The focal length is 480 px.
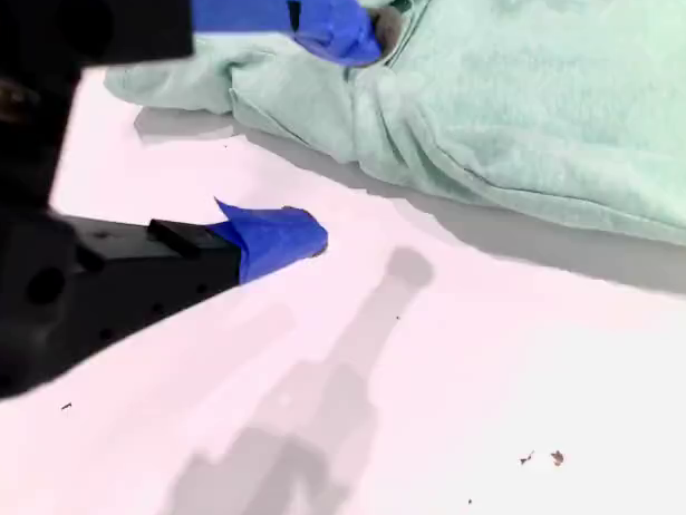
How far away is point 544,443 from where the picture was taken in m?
0.117

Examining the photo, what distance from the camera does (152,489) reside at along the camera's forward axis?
152 millimetres

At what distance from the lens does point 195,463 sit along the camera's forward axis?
15.1 cm

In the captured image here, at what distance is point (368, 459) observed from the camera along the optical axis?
132 millimetres

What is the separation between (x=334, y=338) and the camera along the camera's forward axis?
0.153m

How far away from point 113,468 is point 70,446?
22 millimetres

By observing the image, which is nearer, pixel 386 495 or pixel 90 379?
pixel 386 495

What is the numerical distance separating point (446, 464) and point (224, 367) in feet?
0.255

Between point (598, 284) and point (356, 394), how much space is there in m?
0.075

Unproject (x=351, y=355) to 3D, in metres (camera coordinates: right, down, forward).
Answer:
(0.003, 0.033, 0.147)

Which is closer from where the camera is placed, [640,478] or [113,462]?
[640,478]

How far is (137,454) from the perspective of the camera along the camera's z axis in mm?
159

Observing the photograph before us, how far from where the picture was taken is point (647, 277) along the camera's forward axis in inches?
4.93

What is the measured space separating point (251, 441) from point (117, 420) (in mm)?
53

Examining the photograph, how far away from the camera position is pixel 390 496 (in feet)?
0.413

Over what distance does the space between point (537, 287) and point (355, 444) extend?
70mm

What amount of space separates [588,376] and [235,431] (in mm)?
101

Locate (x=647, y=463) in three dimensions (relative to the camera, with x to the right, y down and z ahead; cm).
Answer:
(6.8, 5.0, 10.8)

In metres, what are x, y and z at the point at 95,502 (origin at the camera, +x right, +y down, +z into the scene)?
(-0.076, 0.084, 0.159)

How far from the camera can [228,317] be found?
17.2 cm

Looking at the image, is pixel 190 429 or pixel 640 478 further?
pixel 190 429
